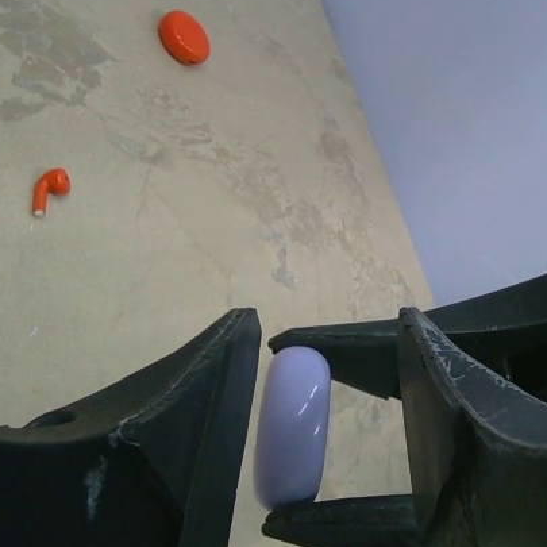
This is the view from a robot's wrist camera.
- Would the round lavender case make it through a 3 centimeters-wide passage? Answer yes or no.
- yes
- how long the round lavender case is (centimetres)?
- 4.3 centimeters, roughly.
